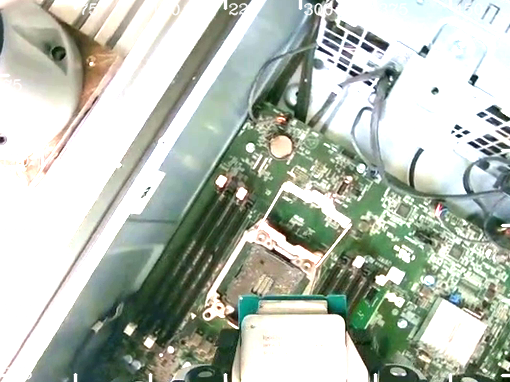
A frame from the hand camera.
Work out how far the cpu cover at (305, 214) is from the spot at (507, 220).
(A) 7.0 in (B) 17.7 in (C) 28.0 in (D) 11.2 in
(A)
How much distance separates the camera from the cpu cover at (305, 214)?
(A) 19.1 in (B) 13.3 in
(B)
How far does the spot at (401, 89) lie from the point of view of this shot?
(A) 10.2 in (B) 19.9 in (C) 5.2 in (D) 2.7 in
(A)
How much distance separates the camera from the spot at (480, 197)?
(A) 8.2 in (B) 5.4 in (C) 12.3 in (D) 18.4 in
(C)
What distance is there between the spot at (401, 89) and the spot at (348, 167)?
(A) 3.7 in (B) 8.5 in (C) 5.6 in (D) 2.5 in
(A)
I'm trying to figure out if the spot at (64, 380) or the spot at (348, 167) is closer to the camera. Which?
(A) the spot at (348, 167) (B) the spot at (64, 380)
(B)
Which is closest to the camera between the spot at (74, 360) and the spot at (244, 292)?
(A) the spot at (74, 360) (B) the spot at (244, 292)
(A)
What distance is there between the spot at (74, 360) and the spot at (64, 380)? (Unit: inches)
0.6 in.
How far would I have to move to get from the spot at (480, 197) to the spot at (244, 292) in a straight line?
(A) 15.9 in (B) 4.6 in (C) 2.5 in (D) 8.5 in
(D)
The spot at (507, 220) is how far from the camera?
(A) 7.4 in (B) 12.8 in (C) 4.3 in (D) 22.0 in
(B)
